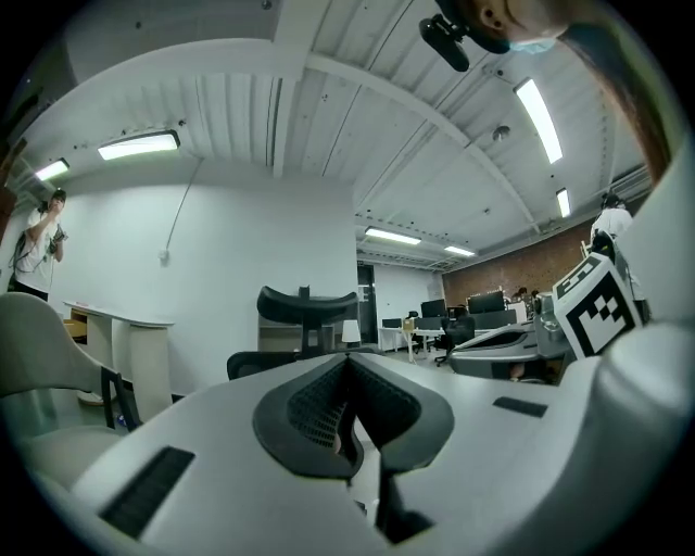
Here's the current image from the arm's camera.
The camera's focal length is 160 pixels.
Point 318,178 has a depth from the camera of 1.89 m.
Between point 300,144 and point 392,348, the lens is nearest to point 300,144.
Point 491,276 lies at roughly 3.95 m from the camera.
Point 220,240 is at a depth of 1.27 m.
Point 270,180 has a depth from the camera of 1.62 m.
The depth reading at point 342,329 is 1.42 m.
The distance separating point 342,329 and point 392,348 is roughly 3.63 m.
